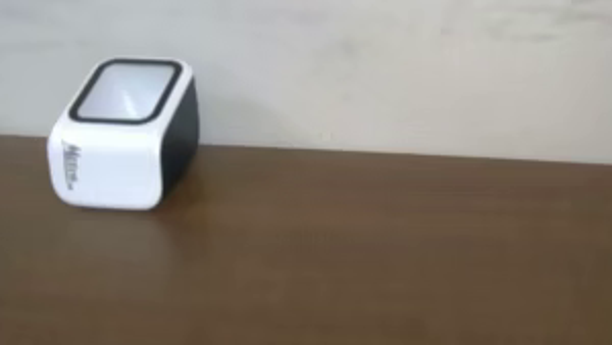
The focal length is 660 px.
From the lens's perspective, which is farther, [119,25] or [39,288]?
[119,25]

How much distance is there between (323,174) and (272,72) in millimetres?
111

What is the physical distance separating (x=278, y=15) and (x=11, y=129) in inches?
12.00

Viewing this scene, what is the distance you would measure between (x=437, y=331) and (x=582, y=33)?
1.056 feet

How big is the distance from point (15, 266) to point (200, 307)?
146 millimetres

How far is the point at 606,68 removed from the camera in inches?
22.26

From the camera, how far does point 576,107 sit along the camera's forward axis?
58.5 cm

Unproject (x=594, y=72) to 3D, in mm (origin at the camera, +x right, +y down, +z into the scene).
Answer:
(257, -90, 569)

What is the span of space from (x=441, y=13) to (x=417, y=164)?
0.14 m

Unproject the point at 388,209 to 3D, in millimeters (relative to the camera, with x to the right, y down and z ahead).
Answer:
(68, 30, 533)

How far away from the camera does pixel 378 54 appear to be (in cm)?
60.6

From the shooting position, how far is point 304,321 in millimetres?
401

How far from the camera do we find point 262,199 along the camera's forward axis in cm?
55.8

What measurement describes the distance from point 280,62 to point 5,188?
0.847 ft

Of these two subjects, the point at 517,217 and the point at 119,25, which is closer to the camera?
the point at 517,217

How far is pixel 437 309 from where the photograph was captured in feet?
1.33

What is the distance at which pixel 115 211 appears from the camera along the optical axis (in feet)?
1.80

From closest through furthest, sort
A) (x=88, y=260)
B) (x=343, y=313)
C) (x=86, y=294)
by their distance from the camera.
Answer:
(x=343, y=313) → (x=86, y=294) → (x=88, y=260)

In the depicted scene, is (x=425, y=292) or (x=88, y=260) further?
(x=88, y=260)

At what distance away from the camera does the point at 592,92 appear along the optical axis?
0.58 metres

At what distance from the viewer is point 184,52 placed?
0.65 m

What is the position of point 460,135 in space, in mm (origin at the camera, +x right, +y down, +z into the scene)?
(147, -35, 620)

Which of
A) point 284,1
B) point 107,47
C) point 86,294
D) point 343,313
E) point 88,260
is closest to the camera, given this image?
point 343,313
